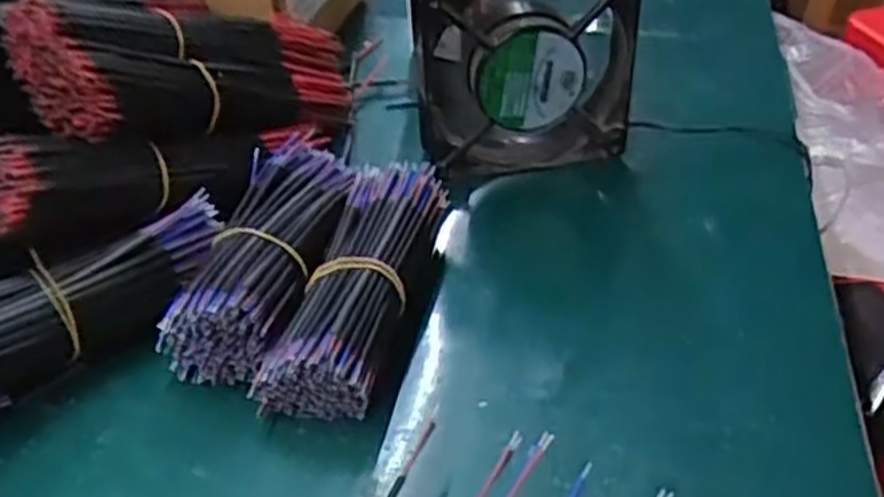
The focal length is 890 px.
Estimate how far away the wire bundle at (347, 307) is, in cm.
43.1
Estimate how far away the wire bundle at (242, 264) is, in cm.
45.5
